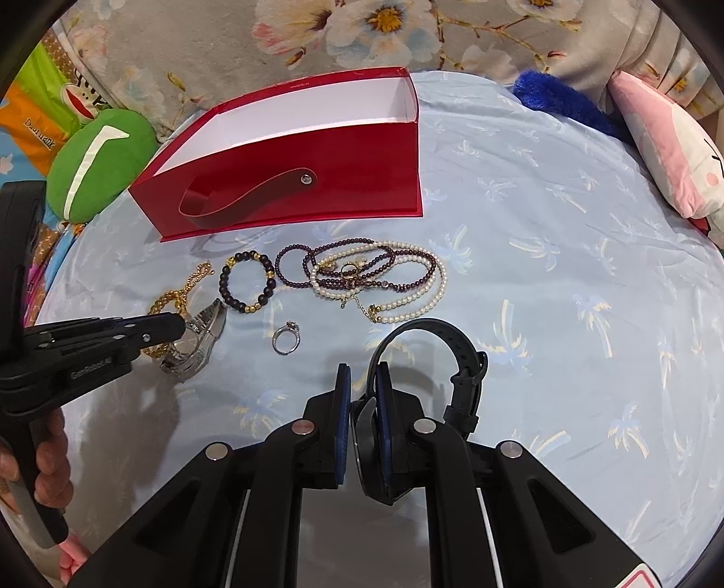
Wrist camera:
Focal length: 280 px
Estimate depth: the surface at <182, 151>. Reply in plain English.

The camera is 29.9 cm from the surface at <182, 151>.

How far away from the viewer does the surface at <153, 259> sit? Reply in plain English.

About 27.6 cm.

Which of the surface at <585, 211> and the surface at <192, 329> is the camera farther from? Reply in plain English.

The surface at <585, 211> sits farther back.

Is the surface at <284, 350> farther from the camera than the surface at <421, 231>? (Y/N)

N

